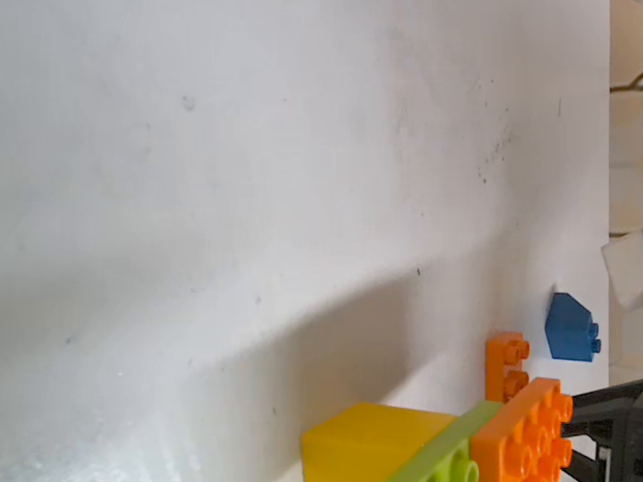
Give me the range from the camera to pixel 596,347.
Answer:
About 37.0 centimeters
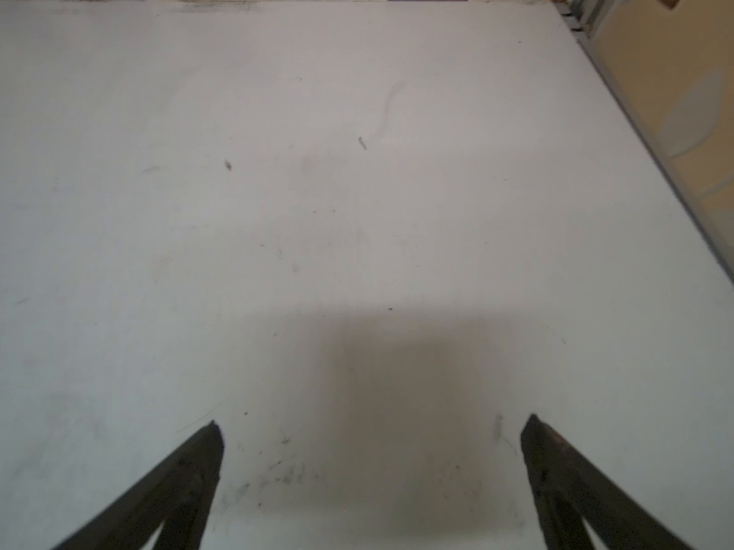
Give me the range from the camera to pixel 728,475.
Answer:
About 15.3 centimeters
